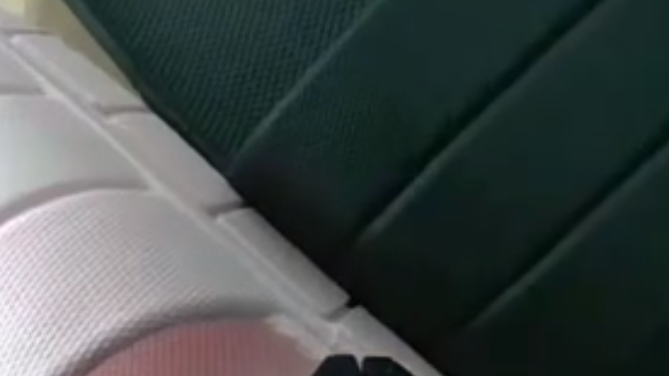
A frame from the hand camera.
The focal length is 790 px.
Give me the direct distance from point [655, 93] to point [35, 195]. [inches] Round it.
approx. 5 inches

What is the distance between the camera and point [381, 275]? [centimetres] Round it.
approx. 16 centimetres

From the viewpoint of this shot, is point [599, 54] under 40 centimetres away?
yes

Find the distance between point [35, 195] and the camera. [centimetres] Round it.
approx. 12 centimetres

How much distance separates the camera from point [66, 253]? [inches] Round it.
approx. 5 inches

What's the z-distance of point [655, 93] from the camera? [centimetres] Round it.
approx. 16 centimetres

